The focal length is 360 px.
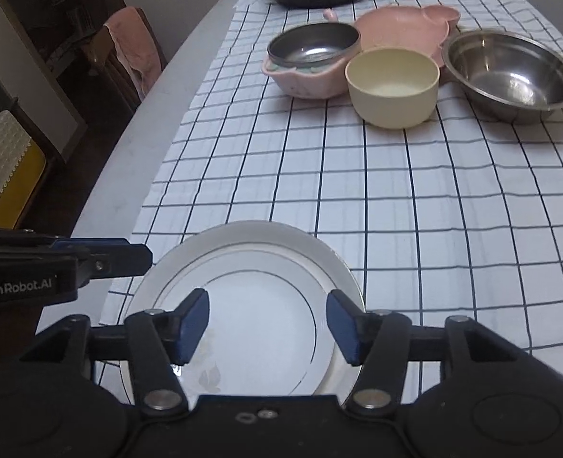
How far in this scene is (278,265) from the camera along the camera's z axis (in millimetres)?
308

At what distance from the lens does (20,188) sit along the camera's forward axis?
1498 mm

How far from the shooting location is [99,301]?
346 mm

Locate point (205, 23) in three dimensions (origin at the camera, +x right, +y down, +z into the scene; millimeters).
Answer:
(-179, -492, 736)

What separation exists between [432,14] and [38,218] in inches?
79.65

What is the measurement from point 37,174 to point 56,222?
12.14 inches

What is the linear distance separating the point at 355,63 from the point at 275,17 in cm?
37.6

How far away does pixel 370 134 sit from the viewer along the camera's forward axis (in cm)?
39.0

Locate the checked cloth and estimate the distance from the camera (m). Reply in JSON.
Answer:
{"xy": [443, 223], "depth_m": 0.303}

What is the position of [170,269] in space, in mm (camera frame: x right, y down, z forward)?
(-101, 38, 314)

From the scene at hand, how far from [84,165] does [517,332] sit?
2152mm

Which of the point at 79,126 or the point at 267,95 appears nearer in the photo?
the point at 267,95

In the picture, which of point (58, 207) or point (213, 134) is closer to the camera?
point (213, 134)

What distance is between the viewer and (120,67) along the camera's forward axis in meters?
1.023

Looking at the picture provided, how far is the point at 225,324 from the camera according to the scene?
0.295 meters

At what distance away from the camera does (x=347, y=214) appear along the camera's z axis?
33.6 cm

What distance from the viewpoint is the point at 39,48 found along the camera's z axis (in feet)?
7.985
